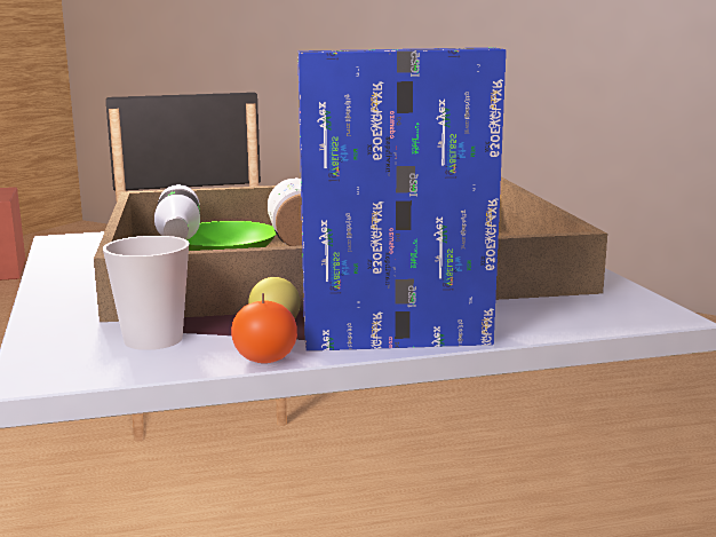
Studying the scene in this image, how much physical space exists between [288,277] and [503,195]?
50.5 cm

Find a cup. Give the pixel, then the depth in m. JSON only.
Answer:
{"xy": [149, 289], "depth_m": 0.908}

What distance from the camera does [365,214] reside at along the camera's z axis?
2.939 feet

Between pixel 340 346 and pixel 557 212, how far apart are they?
427 millimetres

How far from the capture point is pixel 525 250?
108.4 centimetres

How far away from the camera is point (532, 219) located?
1307 millimetres

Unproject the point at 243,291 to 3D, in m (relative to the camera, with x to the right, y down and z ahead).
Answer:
(-0.132, 0.026, 1.039)

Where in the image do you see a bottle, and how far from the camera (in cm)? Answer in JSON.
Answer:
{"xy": [177, 212], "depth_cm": 114.7}

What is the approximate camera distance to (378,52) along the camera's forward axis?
2.807 feet

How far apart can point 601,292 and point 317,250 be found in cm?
40.1

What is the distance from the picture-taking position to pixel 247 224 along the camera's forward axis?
134.8cm

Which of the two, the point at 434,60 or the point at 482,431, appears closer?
the point at 434,60

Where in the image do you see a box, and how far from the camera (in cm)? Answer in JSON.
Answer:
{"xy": [400, 196], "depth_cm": 89.4}

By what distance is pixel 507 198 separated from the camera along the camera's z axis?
1.411 meters

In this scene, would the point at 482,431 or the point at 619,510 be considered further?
the point at 482,431

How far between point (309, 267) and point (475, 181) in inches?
7.22

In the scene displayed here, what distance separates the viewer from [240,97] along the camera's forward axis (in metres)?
2.571

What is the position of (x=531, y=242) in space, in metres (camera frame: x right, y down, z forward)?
(0.204, -0.031, 1.083)

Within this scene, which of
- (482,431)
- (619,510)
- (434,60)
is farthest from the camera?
(482,431)

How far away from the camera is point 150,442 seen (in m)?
2.342
